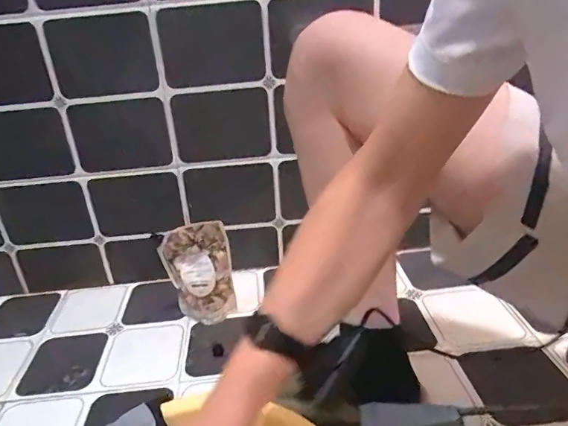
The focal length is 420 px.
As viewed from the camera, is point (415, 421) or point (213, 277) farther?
point (213, 277)

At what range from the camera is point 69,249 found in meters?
0.899

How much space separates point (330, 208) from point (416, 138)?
0.285 ft

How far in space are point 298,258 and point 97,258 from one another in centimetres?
71.4

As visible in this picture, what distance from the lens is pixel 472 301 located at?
2.618 ft

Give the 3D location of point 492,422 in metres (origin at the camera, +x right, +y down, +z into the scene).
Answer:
(0.281, 0.284, 0.590)

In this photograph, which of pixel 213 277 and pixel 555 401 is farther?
pixel 213 277

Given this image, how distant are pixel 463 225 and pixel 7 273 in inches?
37.09

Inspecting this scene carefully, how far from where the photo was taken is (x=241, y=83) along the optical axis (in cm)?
80.2

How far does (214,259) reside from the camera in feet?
2.503

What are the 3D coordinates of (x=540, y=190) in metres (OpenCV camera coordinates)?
(0.232, -0.021, 0.397)

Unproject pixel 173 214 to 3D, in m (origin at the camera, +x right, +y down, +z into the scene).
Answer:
(-0.245, 0.004, 0.918)

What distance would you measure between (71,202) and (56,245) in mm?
112

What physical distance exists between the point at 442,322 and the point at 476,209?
1.344ft

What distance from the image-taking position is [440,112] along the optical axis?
32.7cm

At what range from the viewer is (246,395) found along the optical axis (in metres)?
0.341

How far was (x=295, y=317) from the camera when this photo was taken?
1.132ft

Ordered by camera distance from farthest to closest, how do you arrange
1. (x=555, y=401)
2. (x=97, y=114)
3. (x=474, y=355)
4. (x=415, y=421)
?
(x=97, y=114) → (x=474, y=355) → (x=555, y=401) → (x=415, y=421)

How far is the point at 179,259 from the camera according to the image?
0.767 m

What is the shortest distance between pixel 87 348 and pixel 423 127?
74.2cm

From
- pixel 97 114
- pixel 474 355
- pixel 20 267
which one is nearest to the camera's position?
pixel 474 355

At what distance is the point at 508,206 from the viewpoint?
429 millimetres

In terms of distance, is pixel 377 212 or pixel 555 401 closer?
pixel 377 212
